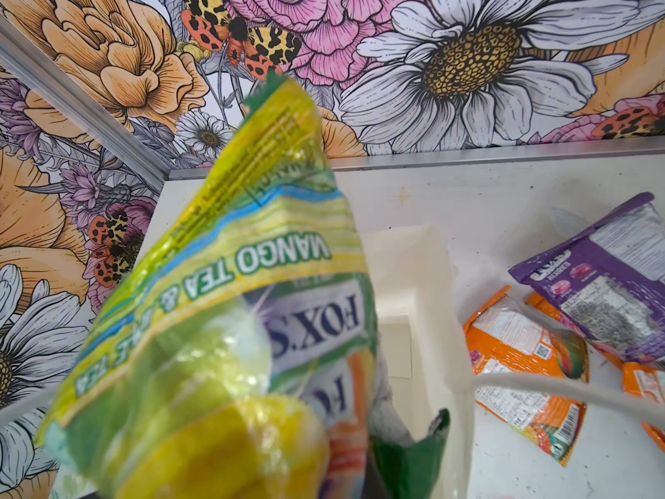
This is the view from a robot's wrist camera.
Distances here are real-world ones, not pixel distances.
Find the distance between the spot at pixel x=567, y=30 and the spot at pixel x=456, y=231.
Answer:
The distance from the spot at pixel x=567, y=30 to the spot at pixel x=456, y=231 is 0.224m.
Estimate the real-world distance between the purple packet near x=633, y=281 and the spot at pixel x=526, y=344.
Answer:
The Euclidean distance from the purple packet near x=633, y=281 to the spot at pixel x=526, y=344 measures 0.107m.
How far is the spot at pixel x=456, y=231 from where the picture was taken?
Answer:
From the viewpoint of this photo, the spot at pixel x=456, y=231 is 0.420m away.
For this image, determine the depth of the purple packet near x=633, y=281.
Answer:
From the lens, the purple packet near x=633, y=281 is about 0.290m away.
Camera distance of the spot at pixel x=212, y=33?
Answer:
The estimated depth of the spot at pixel x=212, y=33 from the camera is 0.371m.
I'd like the distance from the camera to the spot at pixel x=526, y=344.
Answer:
The camera sees the spot at pixel x=526, y=344 at a depth of 0.304m.
